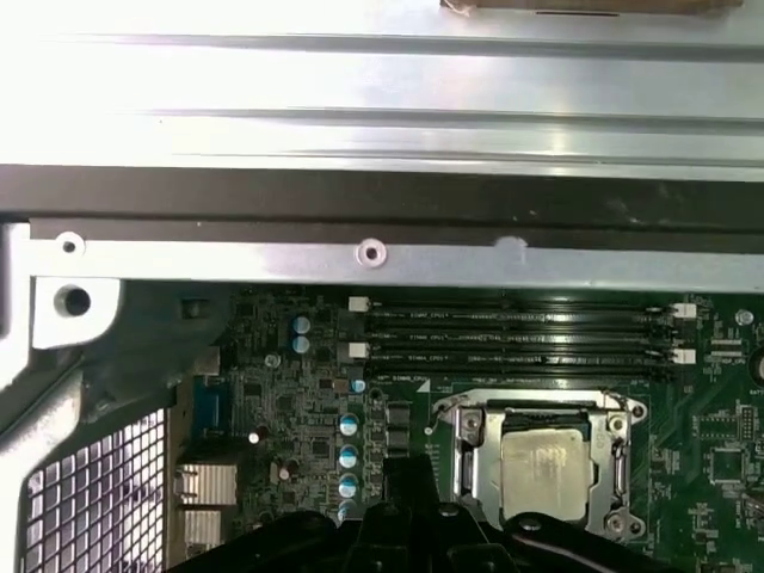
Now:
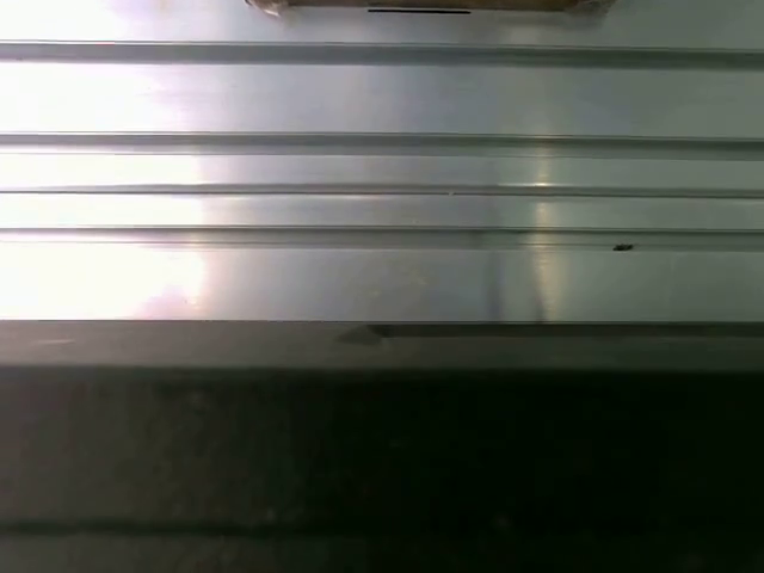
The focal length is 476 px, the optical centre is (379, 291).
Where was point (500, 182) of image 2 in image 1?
[636, 154]
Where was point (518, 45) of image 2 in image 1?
[654, 43]
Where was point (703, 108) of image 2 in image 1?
out of view
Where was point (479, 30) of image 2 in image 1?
[623, 30]
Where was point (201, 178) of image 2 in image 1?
[397, 147]
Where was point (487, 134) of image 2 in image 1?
[628, 115]
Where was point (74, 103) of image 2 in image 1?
[295, 84]
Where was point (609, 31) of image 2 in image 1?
[729, 31]
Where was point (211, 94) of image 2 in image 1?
[407, 79]
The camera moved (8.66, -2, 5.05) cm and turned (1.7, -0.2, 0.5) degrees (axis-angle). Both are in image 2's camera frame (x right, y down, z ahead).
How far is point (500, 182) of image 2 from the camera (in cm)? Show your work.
Match in image 1: (636, 154)
Lens distortion: small
Without the rotation = (636, 154) rotated by (-1.7, 0.2, -0.5) degrees = (635, 167)
Parallax in x = 635 - 500 = 135 px
Pixels from centre = 635 - 379 = 256 px
Depth = (focal length * move right - pixels from centre * move ahead) / parallax = (476 * 8.66 - 256 * 5.05) / 135 = (4122.16 - 1292.8) / 135 = 2829.36 / 135 = 21.0 cm
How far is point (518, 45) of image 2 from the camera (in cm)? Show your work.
Match in image 1: (654, 43)
Lens distortion: small
Without the rotation = (654, 43) rotated by (-1.7, 0.2, -0.5) degrees = (650, 58)
Parallax in x = 650 - 518 = 132 px
Pixels from centre = 650 - 379 = 271 px
Depth = (focal length * move right - pixels from centre * move ahead) / parallax = (476 * 8.66 - 271 * 5.05) / 132 = (4122.16 - 1368.55) / 132 = 2753.61 / 132 = 20.9 cm
